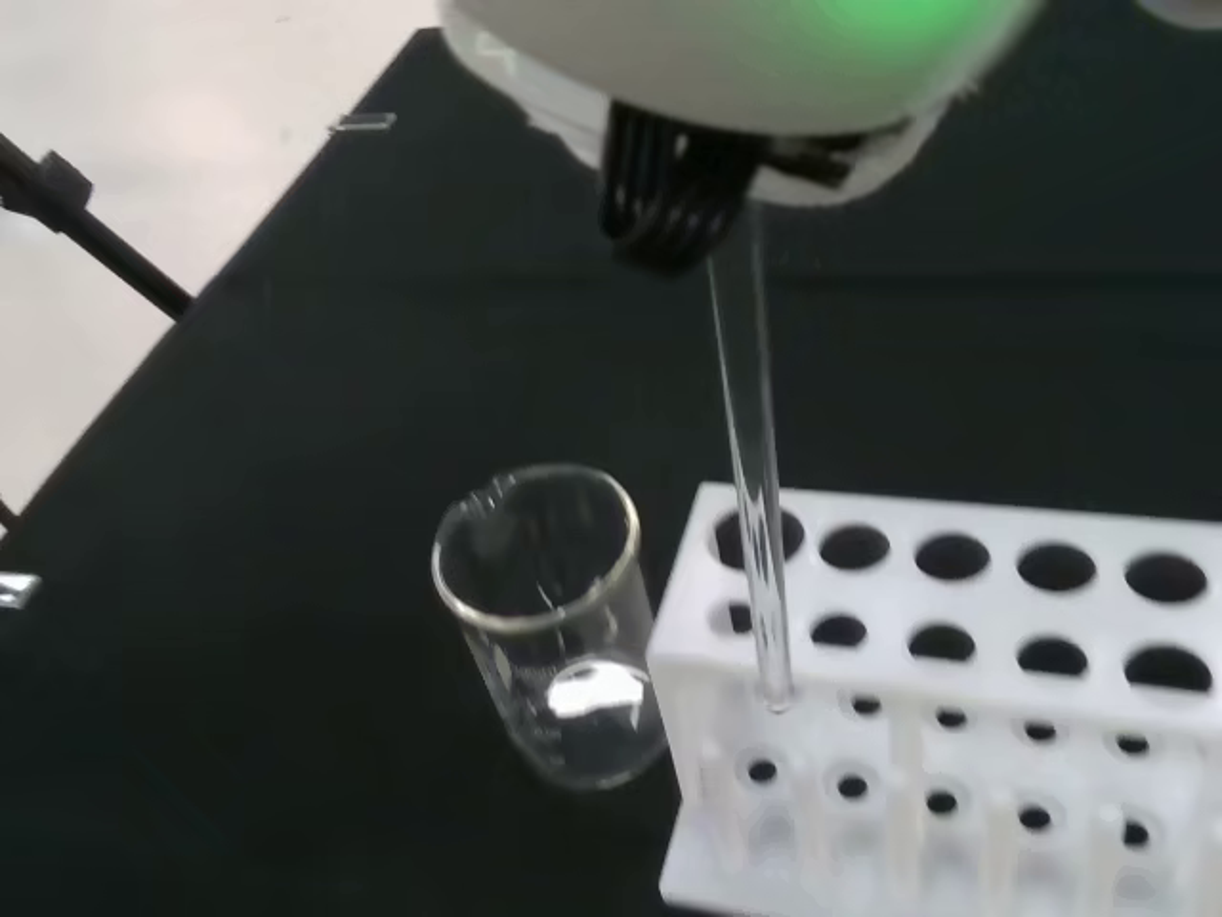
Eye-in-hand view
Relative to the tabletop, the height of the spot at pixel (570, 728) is 40 millimeters.
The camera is 360 millimeters above the tabletop.
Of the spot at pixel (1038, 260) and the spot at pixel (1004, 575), the spot at pixel (1038, 260) is lower.
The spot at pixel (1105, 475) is 0 millimeters above the tabletop.
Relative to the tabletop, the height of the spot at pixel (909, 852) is 22 millimeters.
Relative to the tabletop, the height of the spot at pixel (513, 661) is 79 millimeters.
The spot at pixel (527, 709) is 52 millimeters above the tabletop.
